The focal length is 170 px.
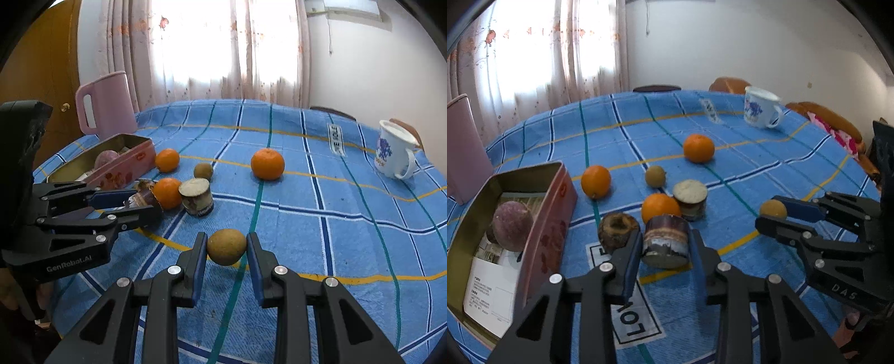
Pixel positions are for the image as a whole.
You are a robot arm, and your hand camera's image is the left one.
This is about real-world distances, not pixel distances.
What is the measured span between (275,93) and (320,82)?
0.91m

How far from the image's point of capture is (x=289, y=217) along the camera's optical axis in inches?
6.73

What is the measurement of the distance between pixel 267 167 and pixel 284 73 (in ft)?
6.66

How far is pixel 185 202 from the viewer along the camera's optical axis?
17.3 centimetres

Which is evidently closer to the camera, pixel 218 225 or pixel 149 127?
pixel 218 225

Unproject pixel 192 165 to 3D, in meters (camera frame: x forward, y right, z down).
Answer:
(0.266, -0.052, -0.042)

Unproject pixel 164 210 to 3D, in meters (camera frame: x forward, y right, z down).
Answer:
(0.188, -0.070, 0.020)

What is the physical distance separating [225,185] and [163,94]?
42.74 inches

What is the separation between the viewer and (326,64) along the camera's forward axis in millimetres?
1548

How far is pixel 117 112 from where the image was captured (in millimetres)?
396

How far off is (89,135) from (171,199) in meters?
0.54

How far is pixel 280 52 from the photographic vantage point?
1.39 metres

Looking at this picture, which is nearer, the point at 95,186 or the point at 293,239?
the point at 293,239

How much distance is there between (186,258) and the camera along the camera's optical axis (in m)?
0.09

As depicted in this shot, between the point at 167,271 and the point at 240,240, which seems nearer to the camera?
the point at 167,271

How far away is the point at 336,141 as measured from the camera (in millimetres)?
314

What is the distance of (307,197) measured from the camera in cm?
19.2
